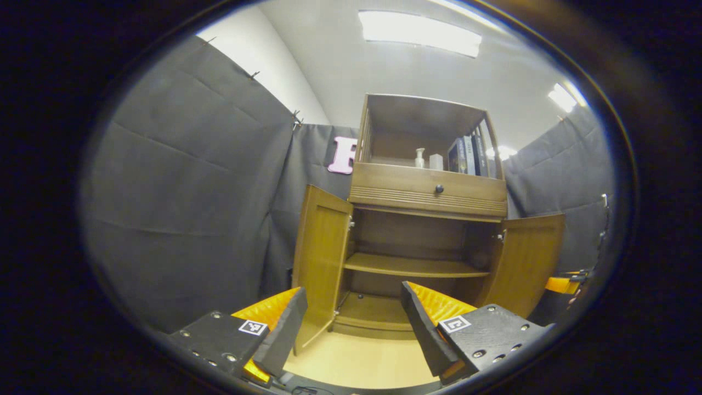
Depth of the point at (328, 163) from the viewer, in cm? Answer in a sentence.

From the lens, the point at (328, 163) is about 133.9 cm away.

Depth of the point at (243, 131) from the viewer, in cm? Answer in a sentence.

From the lens, the point at (243, 131) is about 85.1 cm away.

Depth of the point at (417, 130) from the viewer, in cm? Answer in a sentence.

From the lens, the point at (417, 130) is about 92.4 cm away.

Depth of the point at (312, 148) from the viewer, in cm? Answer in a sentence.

From the lens, the point at (312, 148) is about 137.6 cm away.

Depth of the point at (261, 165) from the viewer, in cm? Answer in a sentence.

From the lens, the point at (261, 165) is about 104.7 cm away.

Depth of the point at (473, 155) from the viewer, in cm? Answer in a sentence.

From the lens, the point at (473, 155) is about 67.5 cm away.

